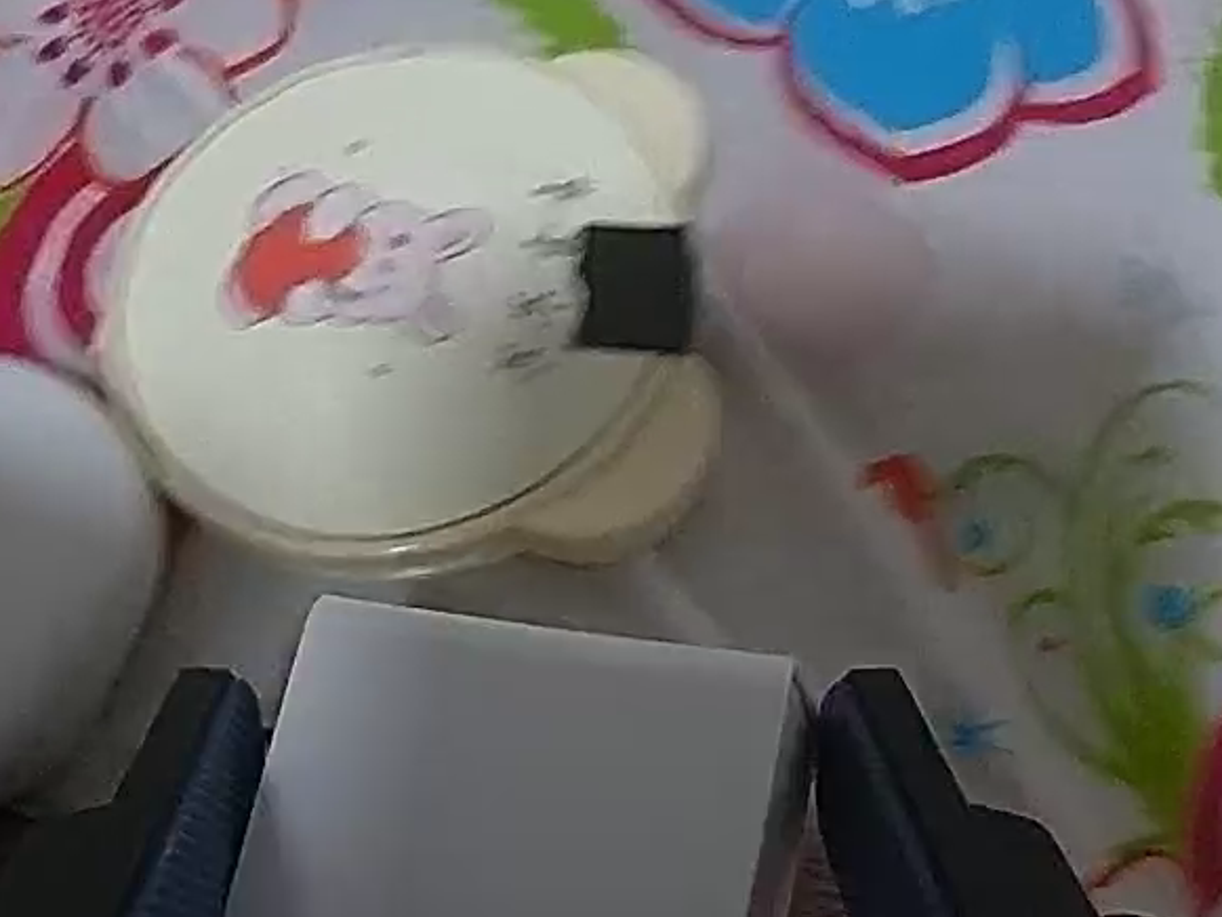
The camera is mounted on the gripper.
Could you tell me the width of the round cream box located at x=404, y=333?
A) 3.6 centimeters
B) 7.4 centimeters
B) 7.4 centimeters
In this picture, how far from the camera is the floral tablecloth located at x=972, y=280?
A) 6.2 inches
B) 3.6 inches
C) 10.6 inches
A) 6.2 inches
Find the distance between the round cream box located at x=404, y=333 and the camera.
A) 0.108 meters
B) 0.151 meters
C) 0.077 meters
B) 0.151 meters
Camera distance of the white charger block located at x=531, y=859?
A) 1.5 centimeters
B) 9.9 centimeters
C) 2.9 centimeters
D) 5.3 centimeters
B) 9.9 centimeters
